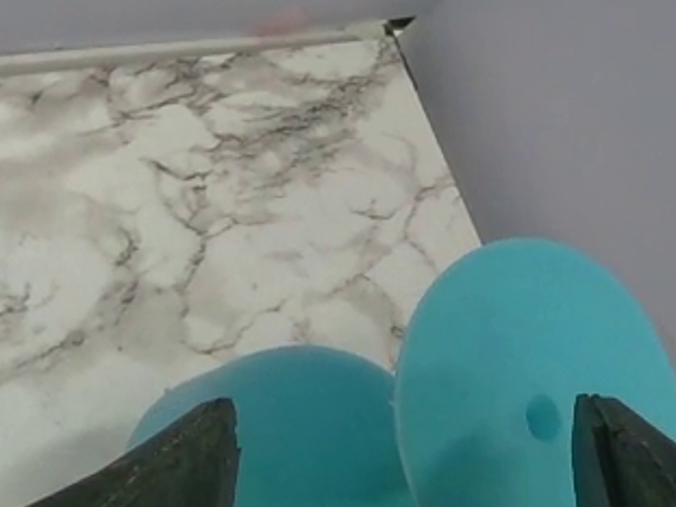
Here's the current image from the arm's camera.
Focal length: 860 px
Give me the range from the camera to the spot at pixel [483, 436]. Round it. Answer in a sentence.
From the lens, the spot at pixel [483, 436] is about 16 cm away.

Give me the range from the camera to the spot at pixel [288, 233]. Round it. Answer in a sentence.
From the lens, the spot at pixel [288, 233] is about 47 cm away.

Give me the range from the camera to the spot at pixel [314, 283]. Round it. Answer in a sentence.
From the lens, the spot at pixel [314, 283] is about 46 cm away.

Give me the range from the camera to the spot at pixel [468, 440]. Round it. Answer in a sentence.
From the lens, the spot at pixel [468, 440] is about 15 cm away.

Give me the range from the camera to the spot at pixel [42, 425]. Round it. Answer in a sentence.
From the lens, the spot at pixel [42, 425] is about 37 cm away.

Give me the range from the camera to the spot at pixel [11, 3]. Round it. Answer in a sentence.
From the lens, the spot at pixel [11, 3] is about 40 cm away.

